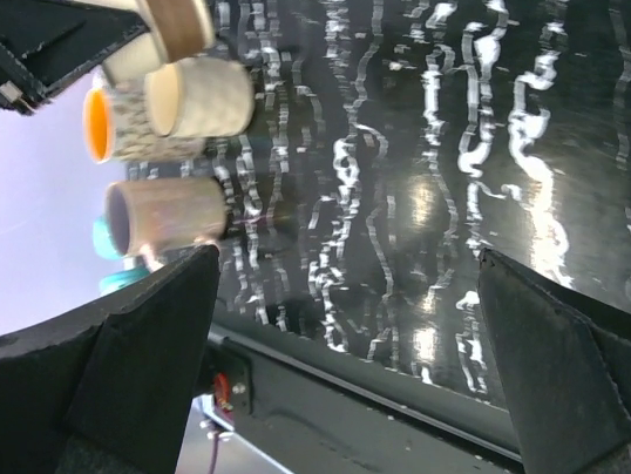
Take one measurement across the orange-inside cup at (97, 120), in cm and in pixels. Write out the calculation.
Real size ≈ 8.4 cm
Edge pixels: (97, 89), (97, 161)
Size in the image = 161 − 89 = 72 px
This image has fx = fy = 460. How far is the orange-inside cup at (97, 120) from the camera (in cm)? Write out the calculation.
Distance = focal length × real size ÷ size in the image = 460 × 8.4 ÷ 72 = 53.7 cm
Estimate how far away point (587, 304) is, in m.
0.095
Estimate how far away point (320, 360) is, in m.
0.474
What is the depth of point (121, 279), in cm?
69.2
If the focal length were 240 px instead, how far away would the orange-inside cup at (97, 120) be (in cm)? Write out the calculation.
Distance = focal length × real size ÷ size in the image = 240 × 8.4 ÷ 72 = 28.0 cm
